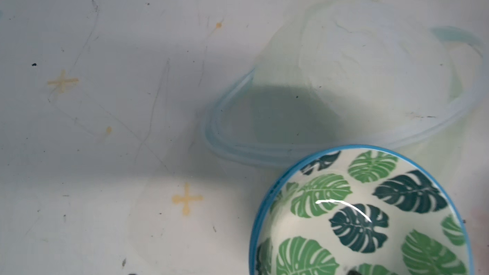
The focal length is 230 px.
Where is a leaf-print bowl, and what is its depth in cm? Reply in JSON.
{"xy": [357, 210], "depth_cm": 17.2}
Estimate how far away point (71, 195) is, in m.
0.177
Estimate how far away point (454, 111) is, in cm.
21.4
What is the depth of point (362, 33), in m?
0.217
